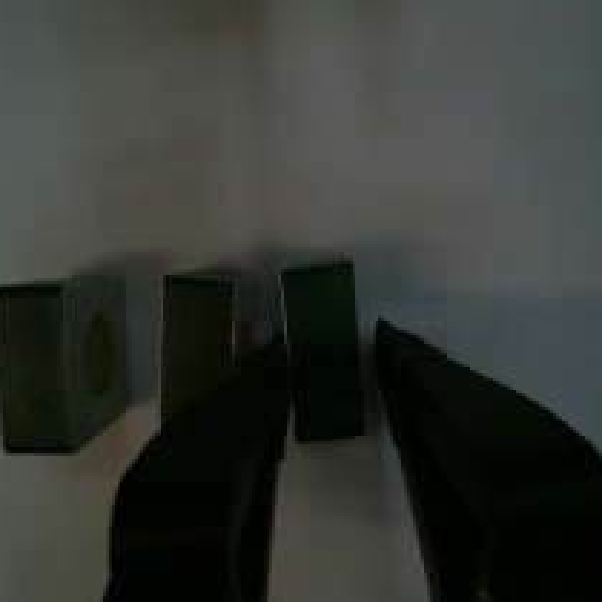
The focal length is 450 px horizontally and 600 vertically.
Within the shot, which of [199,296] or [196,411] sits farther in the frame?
[199,296]

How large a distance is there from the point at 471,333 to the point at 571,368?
0.04m

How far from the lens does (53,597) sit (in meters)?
0.17

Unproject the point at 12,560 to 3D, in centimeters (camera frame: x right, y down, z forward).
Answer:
(-11.0, 7.4, 17.2)

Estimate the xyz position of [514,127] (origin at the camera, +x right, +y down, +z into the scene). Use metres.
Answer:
(0.074, -0.045, 0.153)

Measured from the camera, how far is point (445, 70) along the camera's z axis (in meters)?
0.15

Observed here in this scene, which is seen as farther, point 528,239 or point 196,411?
point 528,239

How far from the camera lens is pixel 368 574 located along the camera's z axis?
158 mm

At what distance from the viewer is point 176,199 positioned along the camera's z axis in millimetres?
162

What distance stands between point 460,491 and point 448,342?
0.246 feet

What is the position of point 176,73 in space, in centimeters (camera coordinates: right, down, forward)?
(-4.4, -6.1, 15.9)

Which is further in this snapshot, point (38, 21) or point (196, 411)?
point (38, 21)

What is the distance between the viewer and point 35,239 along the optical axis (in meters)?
0.17

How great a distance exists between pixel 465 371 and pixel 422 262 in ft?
0.19

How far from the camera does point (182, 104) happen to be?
0.525 feet

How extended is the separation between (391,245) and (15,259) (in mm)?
137

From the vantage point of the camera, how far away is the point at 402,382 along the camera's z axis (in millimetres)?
115

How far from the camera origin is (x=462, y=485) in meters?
0.08

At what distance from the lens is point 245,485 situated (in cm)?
8.0

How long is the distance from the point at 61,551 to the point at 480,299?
0.555 feet

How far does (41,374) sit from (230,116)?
0.285 ft
